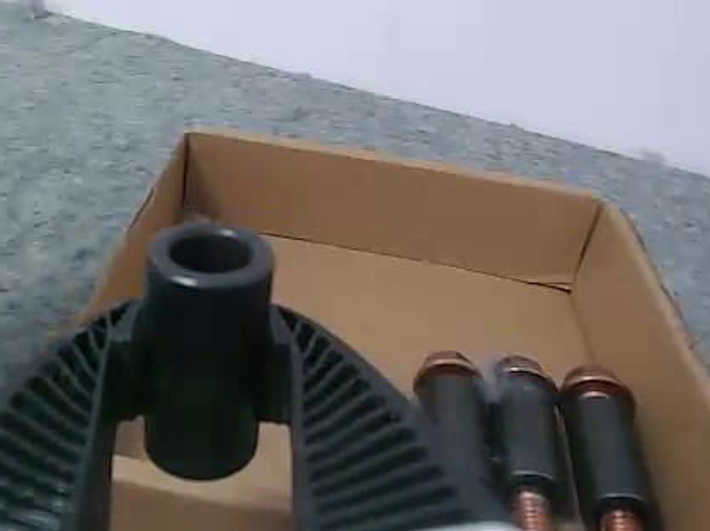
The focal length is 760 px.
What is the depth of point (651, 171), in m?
0.387
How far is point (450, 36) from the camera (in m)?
0.414
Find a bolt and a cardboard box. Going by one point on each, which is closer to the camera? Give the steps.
Bolt: at (618, 504), depth ≈ 19.0 cm
Cardboard box: at (414, 257), depth ≈ 29.3 cm
Compare the depths: 19.0 < 29.3
Closer to the camera: bolt
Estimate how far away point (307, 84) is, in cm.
44.4
